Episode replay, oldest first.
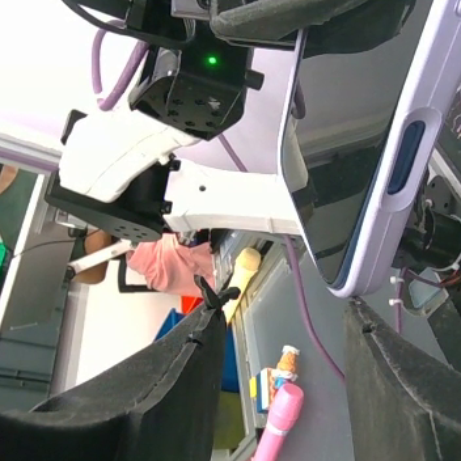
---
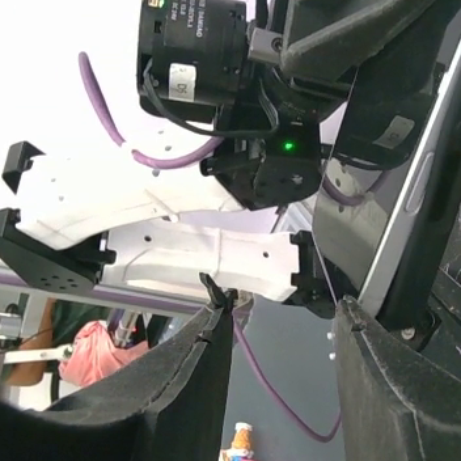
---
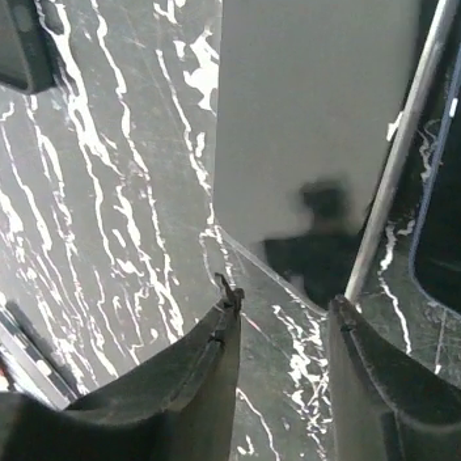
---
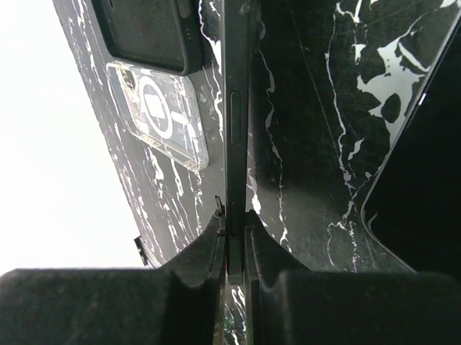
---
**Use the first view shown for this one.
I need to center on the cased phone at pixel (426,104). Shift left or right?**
That's right.

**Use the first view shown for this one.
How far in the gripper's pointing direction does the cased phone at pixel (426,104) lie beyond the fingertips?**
That'd be 0.6 cm.

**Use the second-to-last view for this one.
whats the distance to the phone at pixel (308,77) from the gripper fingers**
Estimated at 6.9 cm.

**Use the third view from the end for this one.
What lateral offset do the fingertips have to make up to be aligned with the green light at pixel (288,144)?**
That's 0.1 cm to the right.

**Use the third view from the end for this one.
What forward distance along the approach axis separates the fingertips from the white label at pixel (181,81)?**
It's 14.9 cm.

